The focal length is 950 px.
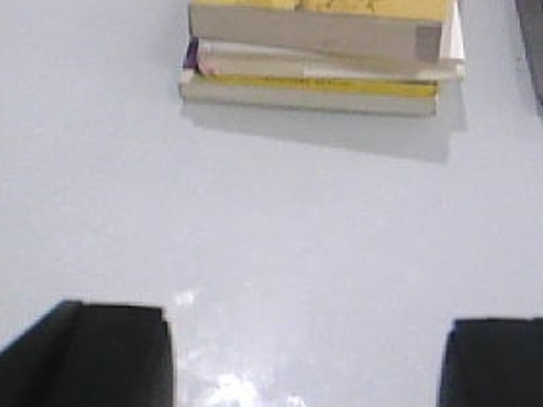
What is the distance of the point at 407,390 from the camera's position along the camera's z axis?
43.1 cm

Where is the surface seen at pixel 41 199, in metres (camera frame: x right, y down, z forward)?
(-0.122, -0.002, 0.515)

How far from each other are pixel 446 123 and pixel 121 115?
191 millimetres

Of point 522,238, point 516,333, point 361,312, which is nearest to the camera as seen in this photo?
point 516,333

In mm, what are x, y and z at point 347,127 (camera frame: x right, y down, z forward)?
(44, -44, 554)

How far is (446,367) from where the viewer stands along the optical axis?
11.1cm

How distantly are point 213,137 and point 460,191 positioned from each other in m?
0.14

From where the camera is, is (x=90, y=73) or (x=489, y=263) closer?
(x=489, y=263)

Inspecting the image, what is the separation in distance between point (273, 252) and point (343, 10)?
0.14 metres

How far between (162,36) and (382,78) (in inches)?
6.05

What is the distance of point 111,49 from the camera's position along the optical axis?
60.5 cm

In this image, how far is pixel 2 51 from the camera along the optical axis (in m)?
0.60

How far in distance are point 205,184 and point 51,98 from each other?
11.8 centimetres

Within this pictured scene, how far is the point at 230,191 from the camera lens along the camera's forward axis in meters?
0.52

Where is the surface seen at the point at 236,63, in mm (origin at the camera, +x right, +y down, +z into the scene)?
(-20, -82, 554)

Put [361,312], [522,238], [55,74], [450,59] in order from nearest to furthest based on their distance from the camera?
[361,312], [522,238], [450,59], [55,74]

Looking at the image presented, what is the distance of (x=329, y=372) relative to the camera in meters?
0.44

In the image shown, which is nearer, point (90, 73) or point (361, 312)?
point (361, 312)

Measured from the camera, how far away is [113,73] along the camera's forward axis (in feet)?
1.94

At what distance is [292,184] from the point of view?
0.52 m

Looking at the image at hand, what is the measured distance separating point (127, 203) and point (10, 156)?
0.08 meters

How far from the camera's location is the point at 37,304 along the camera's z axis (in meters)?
0.47

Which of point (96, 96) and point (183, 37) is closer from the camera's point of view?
point (96, 96)
